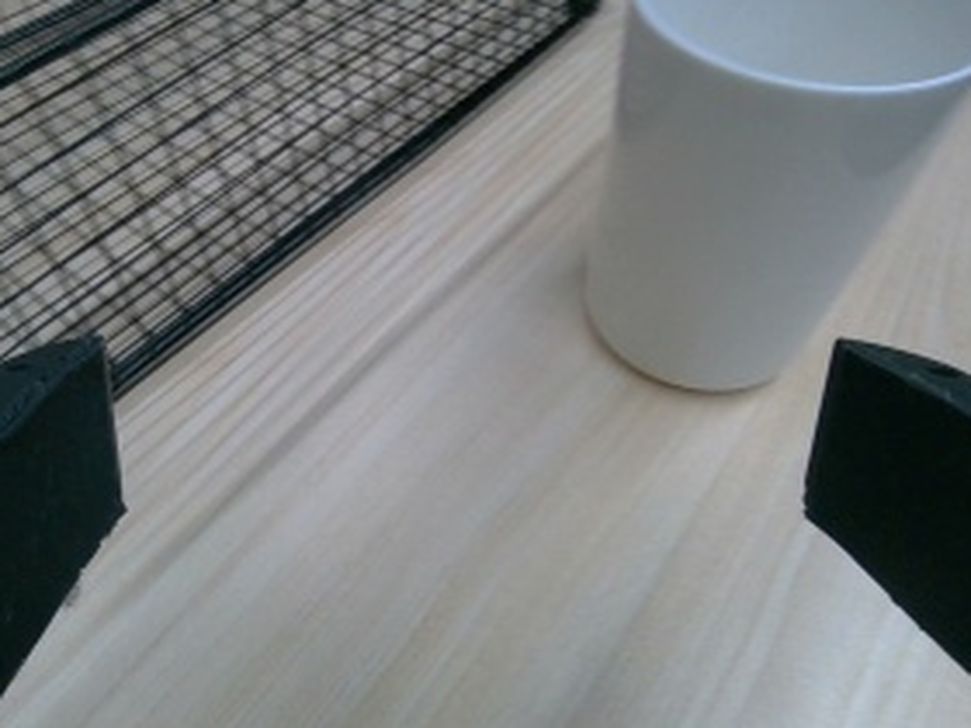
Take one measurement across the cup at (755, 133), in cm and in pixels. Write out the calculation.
Real size ≈ 6.7 cm
Edges: (622, 42), (882, 221)
Apparent size = sqrt((882 - 622)^2 + (221 - 42)^2) = 316 px
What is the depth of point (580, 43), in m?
0.330
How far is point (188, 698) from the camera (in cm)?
16.3
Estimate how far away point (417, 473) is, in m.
0.196
